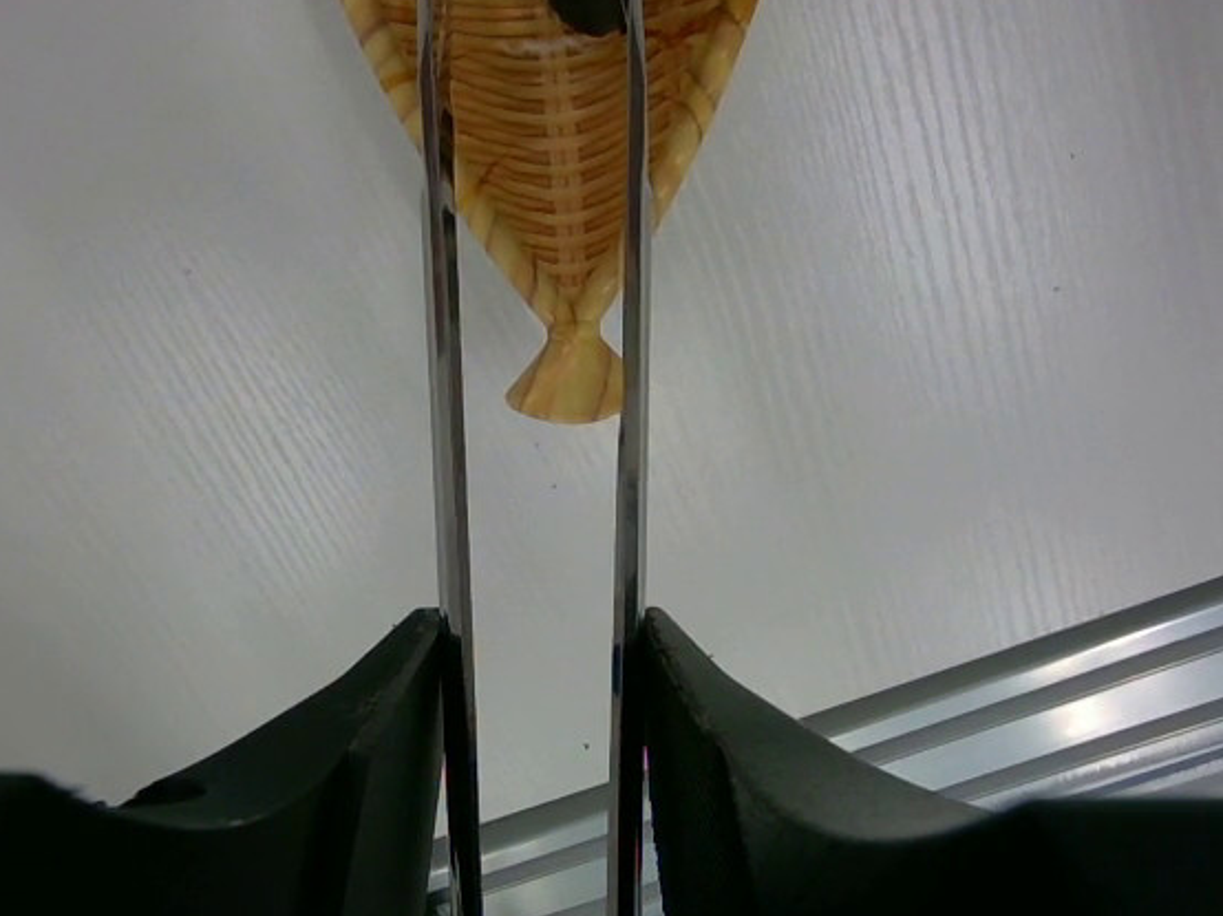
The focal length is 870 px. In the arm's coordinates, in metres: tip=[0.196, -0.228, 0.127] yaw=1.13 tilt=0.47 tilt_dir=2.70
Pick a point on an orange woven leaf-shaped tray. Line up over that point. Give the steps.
Orange woven leaf-shaped tray: at (537, 87)
Going straight down, the gripper lands at: (542, 431)
Gap right in the picture ≈ -0.001 m
Gap up in the picture ≈ 0.090 m
Picture right, in the arm's axes = (cos(yaw), sin(yaw)) = (cos(1.13), sin(1.13)) = (0.427, 0.904)
Picture up, in the arm's axes = (-sin(yaw), cos(yaw)) = (-0.904, 0.427)
Move = gap right · picture right + gap up · picture up = -0.001 · (0.427, 0.904) + 0.090 · (-0.904, 0.427) = (-0.082, 0.038) m
New position = tip + move = (0.196, -0.228) + (-0.082, 0.038) = (0.114, -0.190) m
Distance to move = √((-0.082)² + 0.038²) = 0.090 m
Lined up to begin with (within 0.02 m)? 0.090 ≥ 0.02, so no
